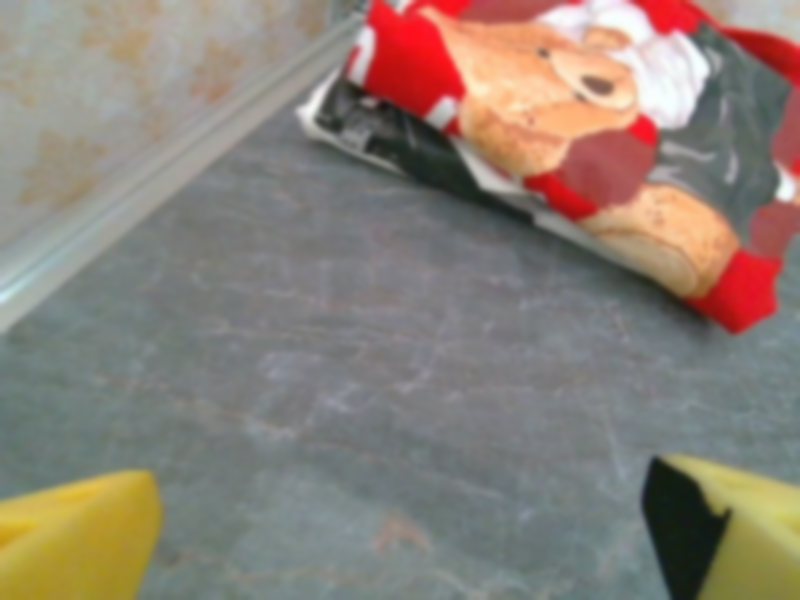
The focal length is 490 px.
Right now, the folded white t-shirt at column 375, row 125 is 204 millimeters from the gripper tips.
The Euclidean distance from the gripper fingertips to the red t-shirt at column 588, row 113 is 197 millimeters.
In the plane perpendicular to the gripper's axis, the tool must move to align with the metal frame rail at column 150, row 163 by 141 millimeters to the left and 22 millimeters up.
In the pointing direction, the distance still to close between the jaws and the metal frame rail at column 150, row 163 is 210 millimeters.
